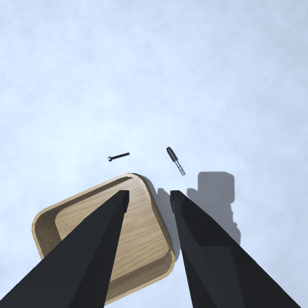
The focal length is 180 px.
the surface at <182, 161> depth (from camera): 12.9in.
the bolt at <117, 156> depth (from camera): 12.8in.
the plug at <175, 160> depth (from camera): 12.5in.
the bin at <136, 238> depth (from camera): 12.3in.
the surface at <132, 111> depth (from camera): 13.3in.
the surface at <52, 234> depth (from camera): 11.9in.
